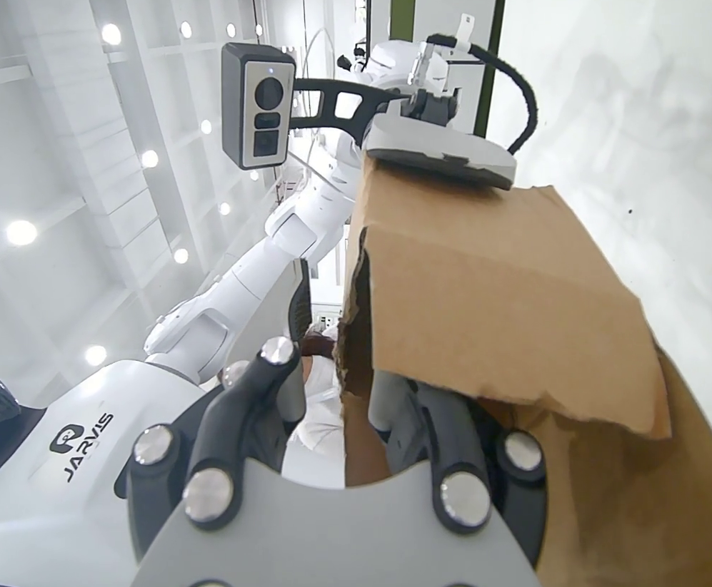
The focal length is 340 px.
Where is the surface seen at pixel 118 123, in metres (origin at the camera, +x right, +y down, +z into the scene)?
(-3.015, -2.133, 3.953)

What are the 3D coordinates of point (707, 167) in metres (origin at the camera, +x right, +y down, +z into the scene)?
(0.206, -0.072, 0.177)

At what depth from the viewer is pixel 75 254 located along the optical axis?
3.904m

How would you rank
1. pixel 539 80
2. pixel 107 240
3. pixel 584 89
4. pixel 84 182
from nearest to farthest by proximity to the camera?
1. pixel 584 89
2. pixel 539 80
3. pixel 84 182
4. pixel 107 240

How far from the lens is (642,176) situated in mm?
228

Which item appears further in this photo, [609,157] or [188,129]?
[188,129]

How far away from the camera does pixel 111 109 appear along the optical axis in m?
3.833

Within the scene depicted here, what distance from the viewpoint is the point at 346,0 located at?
4.934 metres

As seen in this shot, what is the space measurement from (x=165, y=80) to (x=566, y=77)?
546.9 centimetres

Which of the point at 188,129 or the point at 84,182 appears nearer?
the point at 84,182

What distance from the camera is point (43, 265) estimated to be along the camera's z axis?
358.4cm

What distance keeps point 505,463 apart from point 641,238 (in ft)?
0.837

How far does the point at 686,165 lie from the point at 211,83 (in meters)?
6.348

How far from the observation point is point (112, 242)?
13.755 feet

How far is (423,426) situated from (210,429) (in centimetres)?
4.4

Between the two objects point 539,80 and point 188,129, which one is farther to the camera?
point 188,129

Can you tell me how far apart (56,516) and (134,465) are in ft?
1.219

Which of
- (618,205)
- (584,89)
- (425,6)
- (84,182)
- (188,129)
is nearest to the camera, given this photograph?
(618,205)

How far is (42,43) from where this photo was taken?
2.967 meters

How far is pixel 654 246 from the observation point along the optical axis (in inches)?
8.84

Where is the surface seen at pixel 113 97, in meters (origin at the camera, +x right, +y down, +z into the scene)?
(-3.037, -2.437, 3.850)

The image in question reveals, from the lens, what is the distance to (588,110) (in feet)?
0.923

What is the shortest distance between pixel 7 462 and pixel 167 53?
5.537 meters
